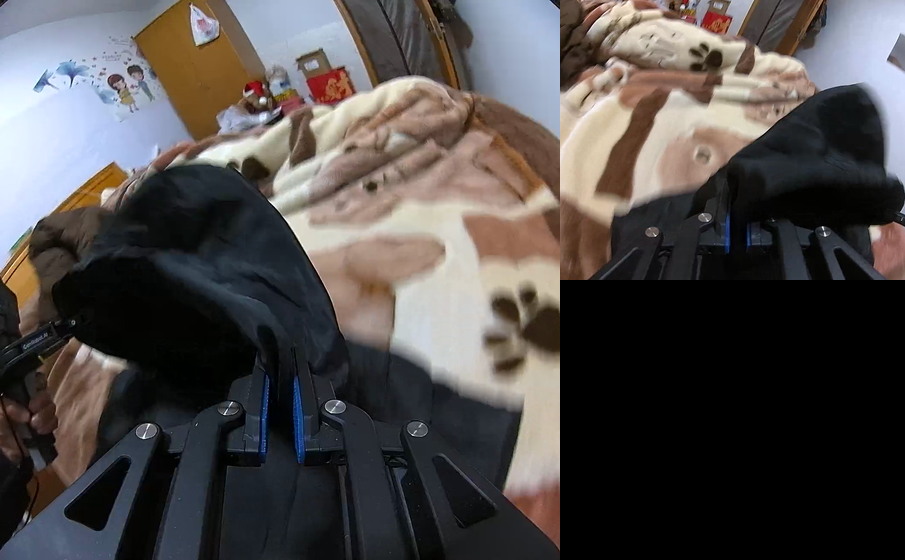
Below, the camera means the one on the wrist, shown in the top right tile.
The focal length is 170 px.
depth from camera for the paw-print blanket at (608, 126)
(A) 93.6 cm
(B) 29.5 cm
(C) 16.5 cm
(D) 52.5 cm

B

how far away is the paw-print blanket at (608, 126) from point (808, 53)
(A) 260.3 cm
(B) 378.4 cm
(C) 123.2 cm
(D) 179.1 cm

A

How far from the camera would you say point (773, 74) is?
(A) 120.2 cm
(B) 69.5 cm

B

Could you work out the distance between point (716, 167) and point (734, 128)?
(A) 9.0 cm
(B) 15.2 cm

B

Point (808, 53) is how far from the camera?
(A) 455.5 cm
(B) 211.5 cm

B

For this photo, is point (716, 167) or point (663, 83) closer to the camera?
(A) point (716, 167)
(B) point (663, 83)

A

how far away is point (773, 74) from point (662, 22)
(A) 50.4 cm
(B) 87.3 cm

A

